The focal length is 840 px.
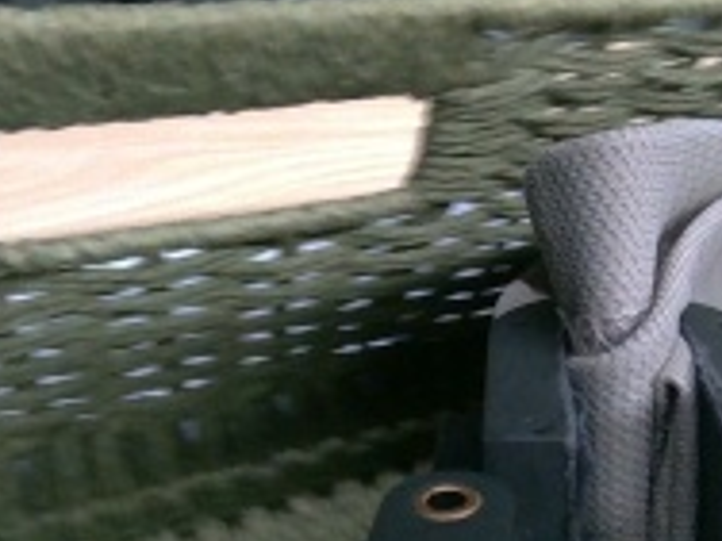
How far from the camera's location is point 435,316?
0.717ft

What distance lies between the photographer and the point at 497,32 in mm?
153

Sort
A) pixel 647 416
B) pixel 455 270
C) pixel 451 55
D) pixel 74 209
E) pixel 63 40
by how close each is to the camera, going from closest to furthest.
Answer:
pixel 647 416 < pixel 63 40 < pixel 451 55 < pixel 455 270 < pixel 74 209

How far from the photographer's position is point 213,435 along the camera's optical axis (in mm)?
215

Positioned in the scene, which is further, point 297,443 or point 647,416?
point 297,443

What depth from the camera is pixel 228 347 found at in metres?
0.203

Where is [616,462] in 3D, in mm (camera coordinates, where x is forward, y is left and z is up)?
(83, -27, -20)

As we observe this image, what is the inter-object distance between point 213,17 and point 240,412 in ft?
0.366

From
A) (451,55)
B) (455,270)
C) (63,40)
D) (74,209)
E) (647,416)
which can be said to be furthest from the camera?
(74,209)

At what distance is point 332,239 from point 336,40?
5.3 cm

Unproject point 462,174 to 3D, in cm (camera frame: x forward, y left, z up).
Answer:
(18.1, -2.2, 2.1)

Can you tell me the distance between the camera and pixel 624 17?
6.33 inches

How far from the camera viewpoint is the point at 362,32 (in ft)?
0.470

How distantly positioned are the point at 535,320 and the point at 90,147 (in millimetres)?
243

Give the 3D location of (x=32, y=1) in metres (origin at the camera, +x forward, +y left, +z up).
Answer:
(1.374, 0.466, 0.392)

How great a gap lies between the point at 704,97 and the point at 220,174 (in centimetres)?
17.7

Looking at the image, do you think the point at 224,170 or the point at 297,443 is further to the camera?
the point at 224,170

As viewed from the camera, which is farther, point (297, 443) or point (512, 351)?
point (297, 443)

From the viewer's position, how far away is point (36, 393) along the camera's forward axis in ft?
0.636

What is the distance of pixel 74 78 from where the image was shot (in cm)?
13.8

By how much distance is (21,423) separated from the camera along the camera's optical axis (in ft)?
0.655

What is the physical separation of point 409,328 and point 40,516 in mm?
93
